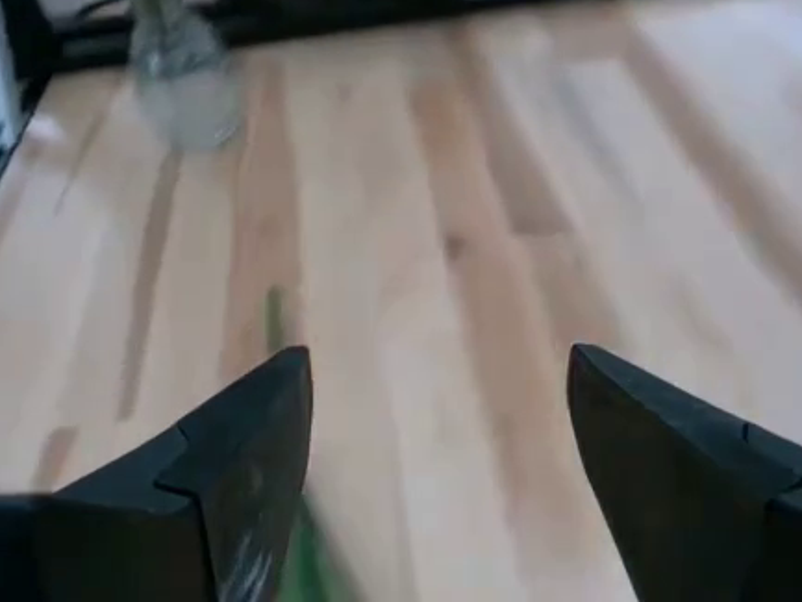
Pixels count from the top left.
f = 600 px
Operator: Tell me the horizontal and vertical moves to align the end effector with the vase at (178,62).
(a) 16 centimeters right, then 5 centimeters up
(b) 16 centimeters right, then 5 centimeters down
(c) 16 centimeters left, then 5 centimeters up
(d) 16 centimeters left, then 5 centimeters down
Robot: c
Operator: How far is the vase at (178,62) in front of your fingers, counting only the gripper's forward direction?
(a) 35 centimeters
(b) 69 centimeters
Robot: a
